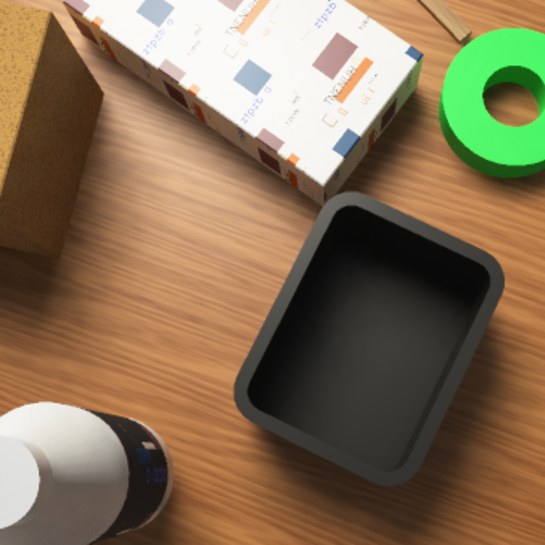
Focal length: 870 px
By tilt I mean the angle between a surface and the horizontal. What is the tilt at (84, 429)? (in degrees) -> 63
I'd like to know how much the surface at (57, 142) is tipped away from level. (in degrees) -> 90
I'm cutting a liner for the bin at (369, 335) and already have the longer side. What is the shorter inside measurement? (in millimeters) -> 76
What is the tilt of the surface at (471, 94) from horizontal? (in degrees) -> 0
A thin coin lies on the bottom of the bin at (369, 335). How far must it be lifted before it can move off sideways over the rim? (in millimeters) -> 51
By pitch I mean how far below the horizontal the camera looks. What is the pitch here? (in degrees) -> 77
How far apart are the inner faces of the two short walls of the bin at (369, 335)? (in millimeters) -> 100
